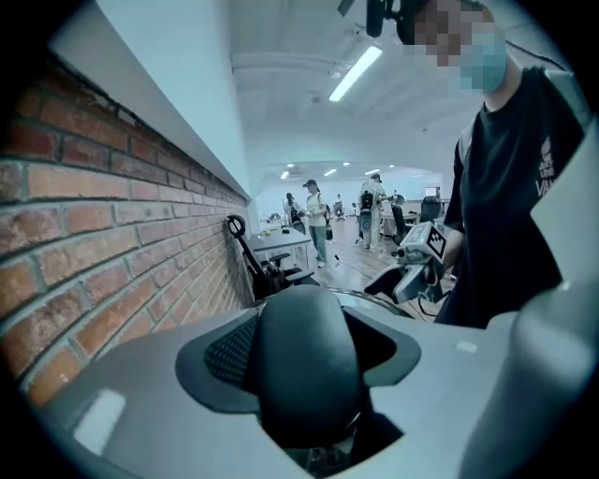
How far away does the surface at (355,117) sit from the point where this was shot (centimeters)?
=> 252.1 centimeters.
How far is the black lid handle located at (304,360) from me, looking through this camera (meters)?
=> 0.068 meters.
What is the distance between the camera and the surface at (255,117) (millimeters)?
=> 2130 millimeters.
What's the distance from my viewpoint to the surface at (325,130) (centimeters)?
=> 255.4 centimeters.
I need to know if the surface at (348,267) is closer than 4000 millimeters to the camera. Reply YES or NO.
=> YES.
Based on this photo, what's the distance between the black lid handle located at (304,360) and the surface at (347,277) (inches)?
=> 91.4 inches.
